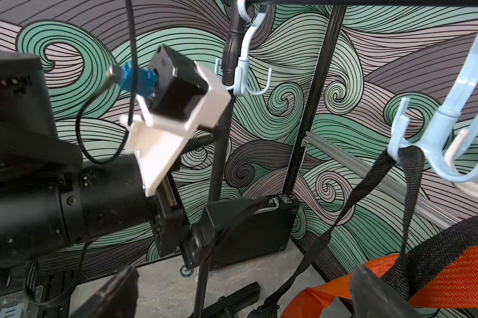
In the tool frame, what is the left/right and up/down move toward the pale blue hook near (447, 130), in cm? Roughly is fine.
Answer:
right by 14 cm, up by 3 cm
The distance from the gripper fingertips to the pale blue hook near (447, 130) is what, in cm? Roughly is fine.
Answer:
approximately 16 cm
